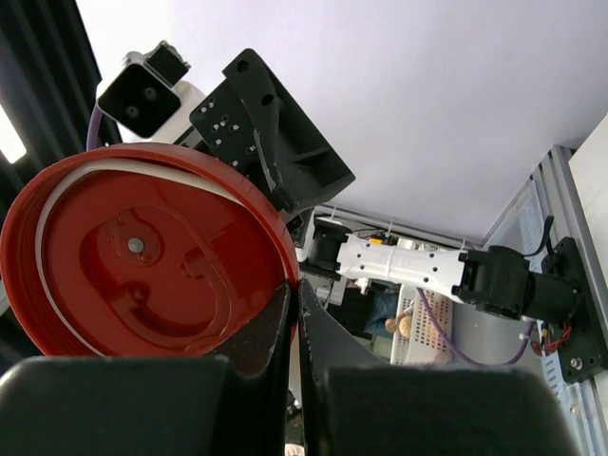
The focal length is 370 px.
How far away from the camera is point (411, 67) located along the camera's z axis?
24.48 inches

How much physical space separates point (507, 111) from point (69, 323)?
0.696 meters

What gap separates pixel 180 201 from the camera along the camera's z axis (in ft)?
0.469

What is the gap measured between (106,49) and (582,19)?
32.39 inches

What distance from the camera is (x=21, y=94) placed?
1.697 metres

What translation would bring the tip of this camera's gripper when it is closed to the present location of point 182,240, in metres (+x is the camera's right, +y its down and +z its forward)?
(-0.045, -0.016, 0.001)

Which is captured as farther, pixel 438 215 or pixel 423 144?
pixel 438 215

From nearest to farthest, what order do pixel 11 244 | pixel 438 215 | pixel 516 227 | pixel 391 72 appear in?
pixel 11 244 → pixel 391 72 → pixel 516 227 → pixel 438 215

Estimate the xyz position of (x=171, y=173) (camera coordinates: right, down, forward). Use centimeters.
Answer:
(-4.8, -2.1, 13.4)

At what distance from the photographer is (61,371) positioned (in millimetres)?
33

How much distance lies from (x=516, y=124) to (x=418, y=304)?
456mm

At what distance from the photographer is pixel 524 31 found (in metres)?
0.541

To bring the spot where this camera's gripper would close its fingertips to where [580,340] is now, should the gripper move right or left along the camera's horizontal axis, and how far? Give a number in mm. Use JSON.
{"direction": "right", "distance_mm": 342}

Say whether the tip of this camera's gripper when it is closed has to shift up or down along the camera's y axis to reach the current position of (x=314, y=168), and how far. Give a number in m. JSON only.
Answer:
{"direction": "up", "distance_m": 0.056}

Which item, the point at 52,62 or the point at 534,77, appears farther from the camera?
the point at 52,62

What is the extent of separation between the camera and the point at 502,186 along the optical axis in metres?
0.744

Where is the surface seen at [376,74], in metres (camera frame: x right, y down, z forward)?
(0.127, -0.273, 0.645)

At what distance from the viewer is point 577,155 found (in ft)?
1.888

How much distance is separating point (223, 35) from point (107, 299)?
632 millimetres

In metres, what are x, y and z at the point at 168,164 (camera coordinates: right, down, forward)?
(-0.048, -0.024, 0.133)

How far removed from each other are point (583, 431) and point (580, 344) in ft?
0.317

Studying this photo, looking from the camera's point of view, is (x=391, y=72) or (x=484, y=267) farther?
(x=391, y=72)

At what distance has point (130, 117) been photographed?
9.99 inches

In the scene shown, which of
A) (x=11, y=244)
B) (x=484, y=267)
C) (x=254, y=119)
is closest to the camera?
(x=11, y=244)

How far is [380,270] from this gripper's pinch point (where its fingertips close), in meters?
0.434

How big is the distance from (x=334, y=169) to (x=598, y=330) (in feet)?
1.386

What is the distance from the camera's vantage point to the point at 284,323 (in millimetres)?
98
